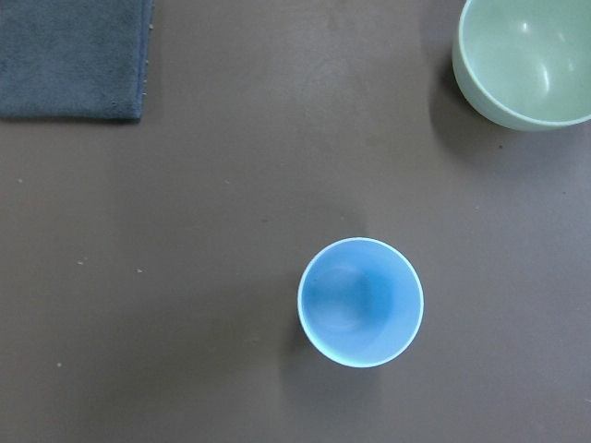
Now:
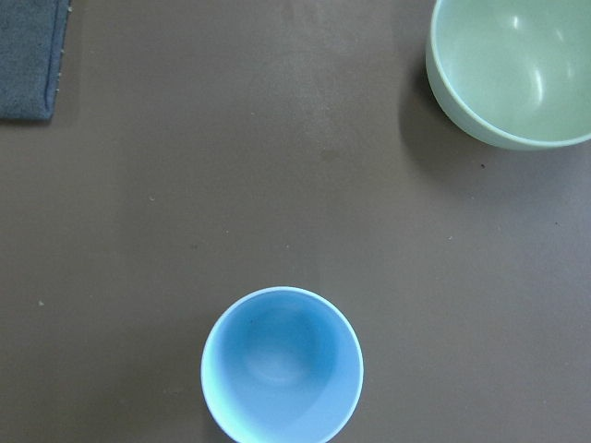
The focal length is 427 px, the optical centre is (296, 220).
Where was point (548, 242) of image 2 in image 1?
[558, 209]
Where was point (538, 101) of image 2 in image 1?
[545, 91]
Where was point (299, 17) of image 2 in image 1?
[342, 28]
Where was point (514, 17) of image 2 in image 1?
[523, 23]
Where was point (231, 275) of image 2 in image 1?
[296, 243]
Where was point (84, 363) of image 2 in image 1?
[178, 318]
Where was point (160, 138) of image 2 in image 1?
[231, 132]
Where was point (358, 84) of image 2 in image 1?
[394, 82]
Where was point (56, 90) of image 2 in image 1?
[144, 94]
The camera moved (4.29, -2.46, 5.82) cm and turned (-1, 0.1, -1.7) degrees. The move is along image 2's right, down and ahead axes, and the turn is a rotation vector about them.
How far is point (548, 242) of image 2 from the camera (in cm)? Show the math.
Match in image 1: (558, 209)
Lens distortion: small
Without the rotation = (558, 209) rotated by (1, -0.1, 1.7) degrees = (557, 209)
Shift in y = 209 − 242 = -33 px
Pixels from centre = 209 − 220 = -11 px
Depth = (focal length × move down − pixels from centre × move ahead) ÷ shift = (427 × (-2.46) − (-11) × 5.82) ÷ (-33) = (-1050.42 − (-64.02)) ÷ (-33) = -986.4 ÷ (-33) = 29.9 cm
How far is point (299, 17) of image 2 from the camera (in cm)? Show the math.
Match in image 1: (342, 28)
Lens distortion: small
Without the rotation = (342, 28) rotated by (1, -0.1, 1.7) degrees = (347, 20)
Shift in x = 347 − 299 = 48 px
Pixels from centre = 347 − 296 = 51 px
Depth = (focal length × move right − pixels from centre × move ahead) ÷ shift = (427 × 4.29 − 51 × 5.82) ÷ 48 = (1831.83 − 296.82) ÷ 48 = 1535.01 ÷ 48 = 32.0 cm
